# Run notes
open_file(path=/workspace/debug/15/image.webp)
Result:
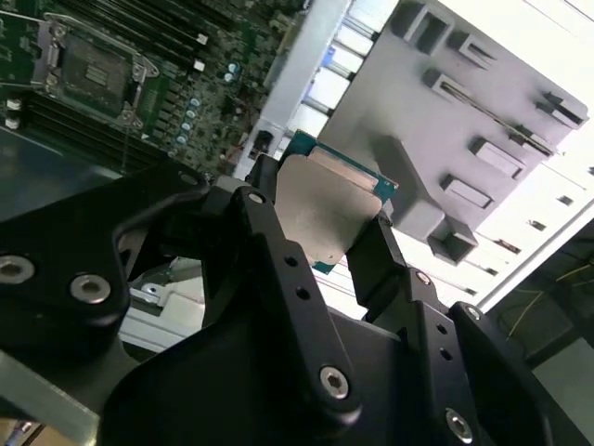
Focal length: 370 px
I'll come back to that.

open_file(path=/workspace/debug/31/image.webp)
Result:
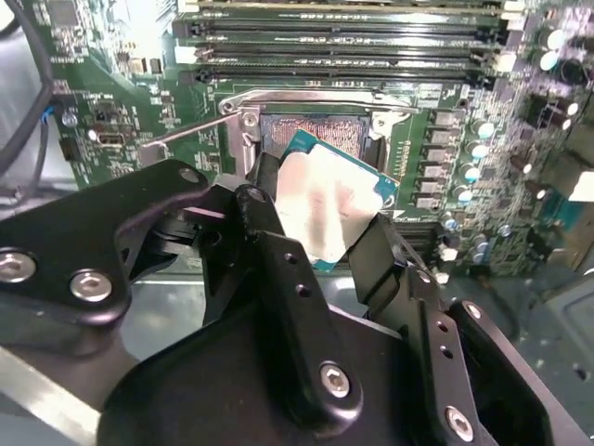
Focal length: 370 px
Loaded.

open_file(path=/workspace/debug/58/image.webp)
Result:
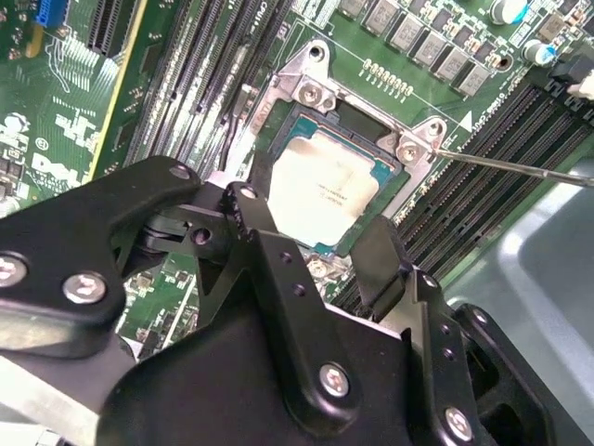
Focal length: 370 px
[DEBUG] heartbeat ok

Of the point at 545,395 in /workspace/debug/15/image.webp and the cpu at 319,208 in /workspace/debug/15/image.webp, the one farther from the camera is the cpu at 319,208 in /workspace/debug/15/image.webp.
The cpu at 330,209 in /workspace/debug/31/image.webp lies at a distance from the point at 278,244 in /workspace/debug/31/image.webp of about 2.1 inches.
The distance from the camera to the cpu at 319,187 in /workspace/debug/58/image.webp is 6.1 inches.
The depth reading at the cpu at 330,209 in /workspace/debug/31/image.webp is 5.5 inches.
